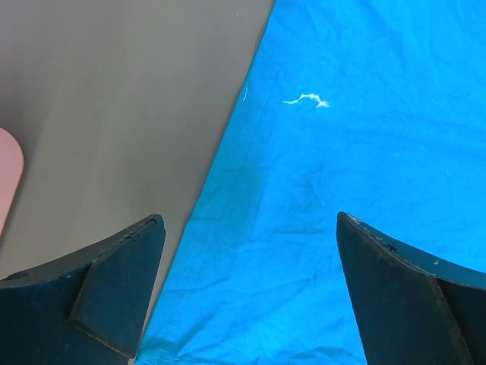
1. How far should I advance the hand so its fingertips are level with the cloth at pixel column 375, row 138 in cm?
9.3cm.
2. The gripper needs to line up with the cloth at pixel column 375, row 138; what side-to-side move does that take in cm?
9.8cm to the right.
